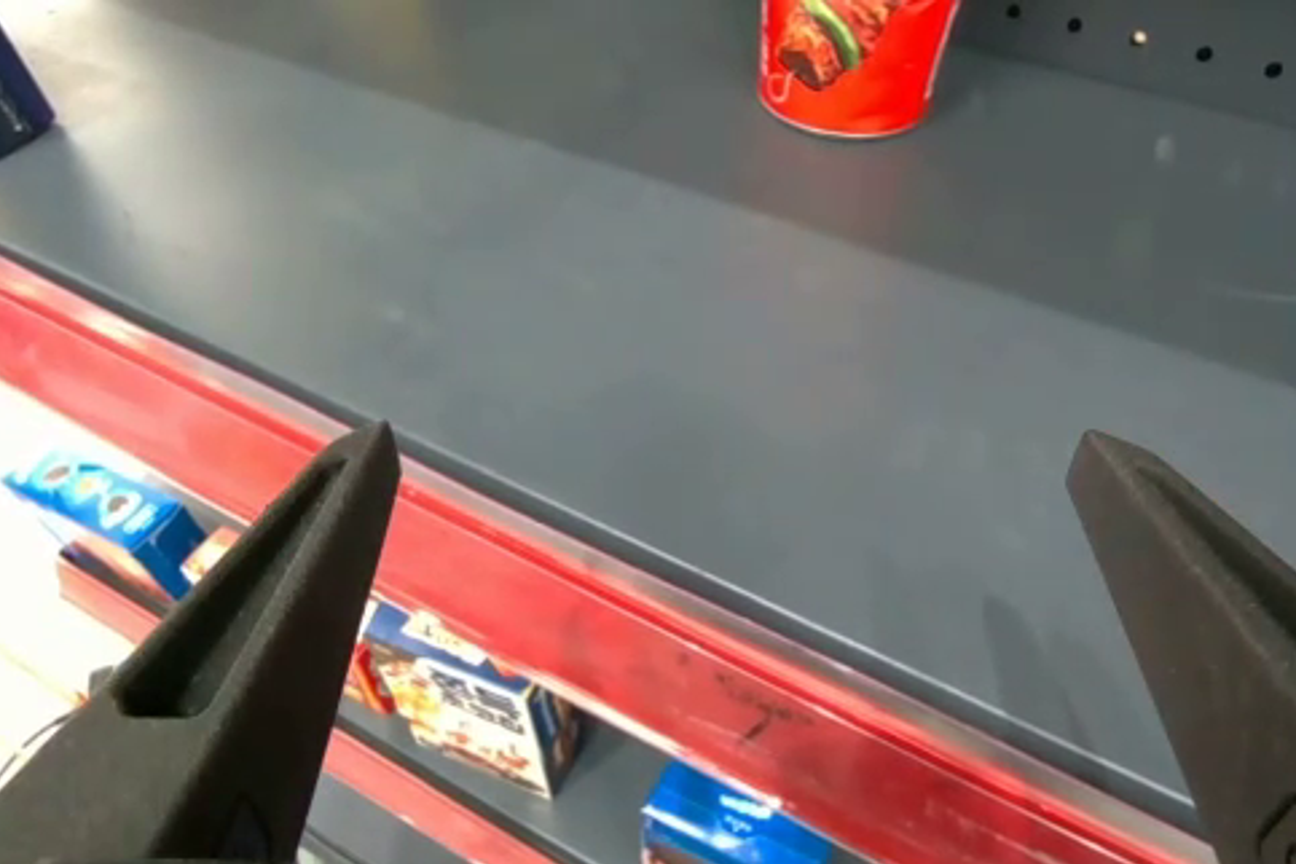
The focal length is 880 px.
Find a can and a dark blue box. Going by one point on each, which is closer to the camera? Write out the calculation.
Can: at (851, 52), depth ≈ 31.2 cm
Dark blue box: at (731, 854), depth ≈ 42.8 cm
Compare the depths: 31.2 < 42.8
Closer: can
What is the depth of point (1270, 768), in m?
0.085
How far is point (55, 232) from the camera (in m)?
0.279
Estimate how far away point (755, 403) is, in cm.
25.1
